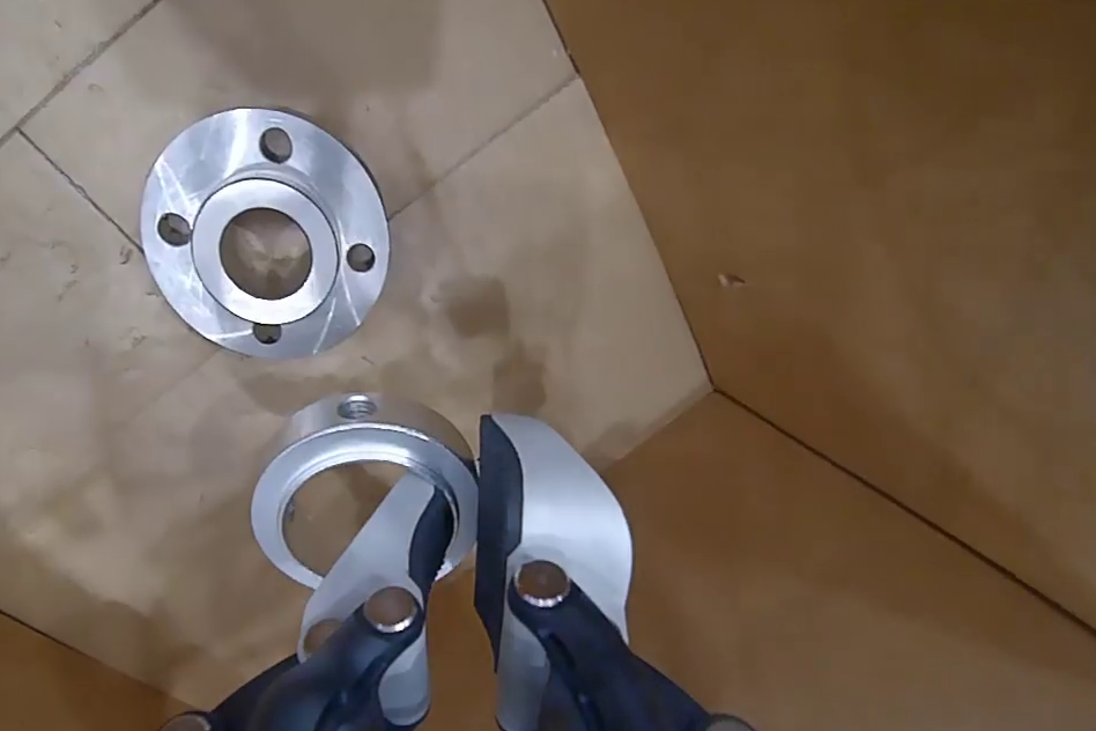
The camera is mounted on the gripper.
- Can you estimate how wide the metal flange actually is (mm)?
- Around 54 millimetres.
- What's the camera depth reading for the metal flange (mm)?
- Around 134 millimetres.
